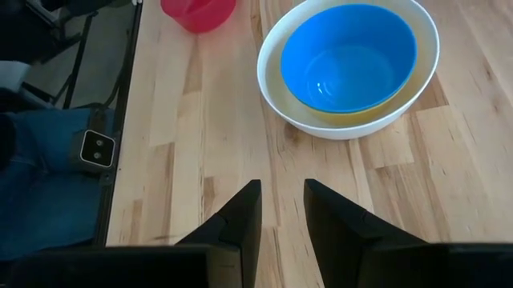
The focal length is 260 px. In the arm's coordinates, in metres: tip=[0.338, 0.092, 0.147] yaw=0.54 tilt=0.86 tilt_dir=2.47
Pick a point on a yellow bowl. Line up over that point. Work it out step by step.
Yellow bowl: at (298, 102)
Where the gripper would land: (336, 230)
Offset right in the image ≈ -0.016 m
Offset up in the image ≈ 0.112 m
Image right, in the arm's axes = (cos(yaw), sin(yaw)) = (cos(0.54), sin(0.54)) = (0.858, 0.514)
Image up, in the arm's axes = (-sin(yaw), cos(yaw)) = (-0.514, 0.858)
Move = offset right × image right + offset up × image up = -0.016 × (0.858, 0.514) + 0.112 × (-0.514, 0.858) = (-0.071, 0.088) m
Goal = tip + move = (0.338, 0.092) + (-0.071, 0.088) = (0.267, 0.180) m
Length of the move = √((-0.071)² + 0.088²) = 0.113 m
Lined up already (within 0.02 m)? 0.113 ≥ 0.02, so no
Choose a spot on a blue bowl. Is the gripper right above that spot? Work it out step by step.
Blue bowl: at (349, 55)
Where the gripper would land: (336, 230)
Offset right in the image ≈ 0.036 m
Offset up in the image ≈ 0.177 m
Image right, in the arm's axes = (cos(yaw), sin(yaw)) = (cos(0.54), sin(0.54)) = (0.858, 0.514)
Image up, in the arm's axes = (-sin(yaw), cos(yaw)) = (-0.514, 0.858)
Move = offset right × image right + offset up × image up = 0.036 × (0.858, 0.514) + 0.177 × (-0.514, 0.858) = (-0.060, 0.170) m
Goal = tip + move = (0.338, 0.092) + (-0.060, 0.170) = (0.278, 0.262) m
Length of the move = √((-0.060)² + 0.170²) = 0.180 m
Lined up (within 0.02 m)? 0.180 ≥ 0.02, so no
